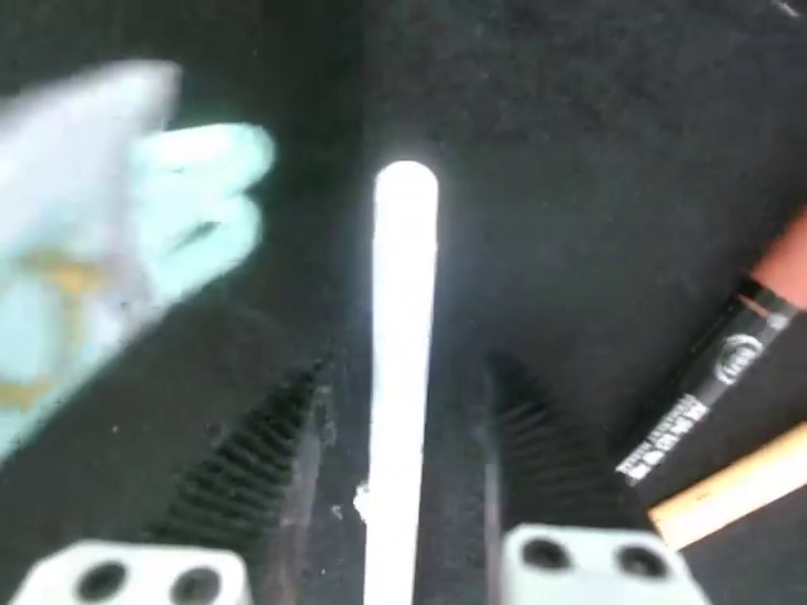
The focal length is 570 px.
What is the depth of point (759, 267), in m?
0.123
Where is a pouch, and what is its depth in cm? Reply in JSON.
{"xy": [88, 252], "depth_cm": 12.5}
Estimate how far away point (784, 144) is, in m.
0.115
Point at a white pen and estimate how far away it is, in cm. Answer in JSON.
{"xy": [404, 290], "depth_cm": 11.4}
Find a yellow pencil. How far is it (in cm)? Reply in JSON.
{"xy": [738, 484], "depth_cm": 14.1}
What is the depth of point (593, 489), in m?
0.090
